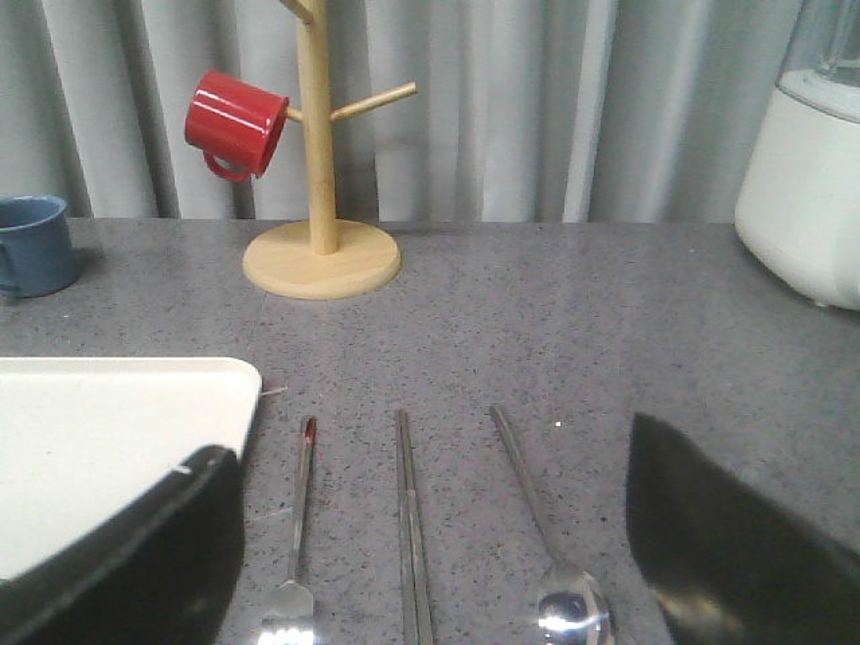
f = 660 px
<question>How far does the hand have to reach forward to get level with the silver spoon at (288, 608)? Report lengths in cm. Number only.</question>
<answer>15.7</answer>
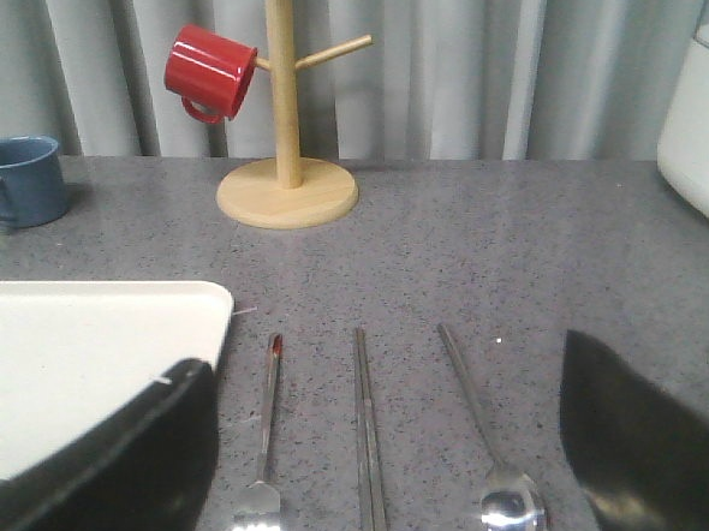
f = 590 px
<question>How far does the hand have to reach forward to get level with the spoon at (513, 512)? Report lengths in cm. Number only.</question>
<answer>15.6</answer>
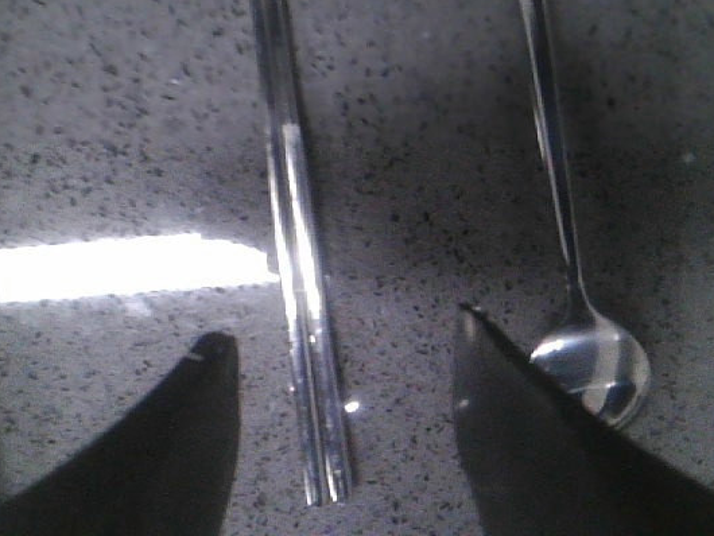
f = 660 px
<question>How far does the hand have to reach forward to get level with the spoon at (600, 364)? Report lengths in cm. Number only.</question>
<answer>6.8</answer>
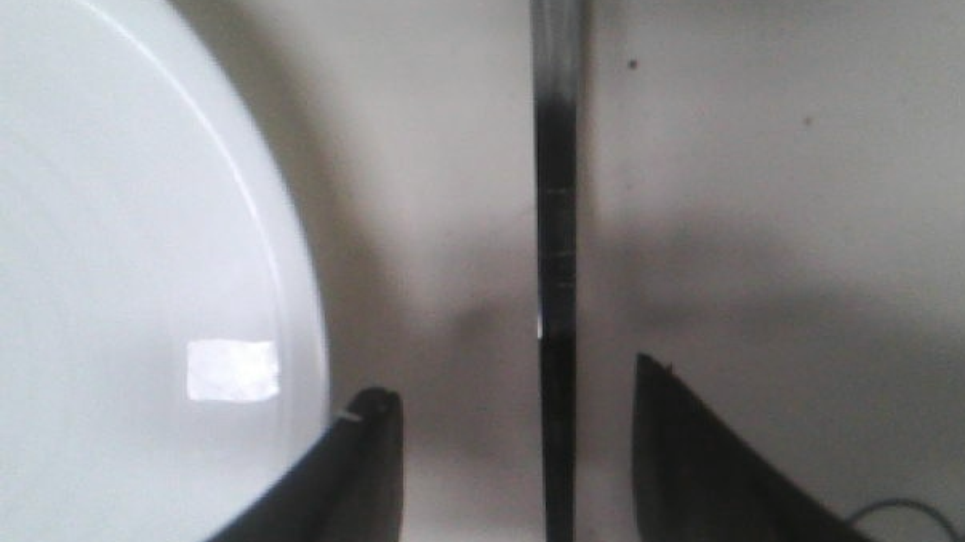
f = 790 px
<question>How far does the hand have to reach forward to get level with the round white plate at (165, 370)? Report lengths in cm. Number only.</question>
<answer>3.0</answer>
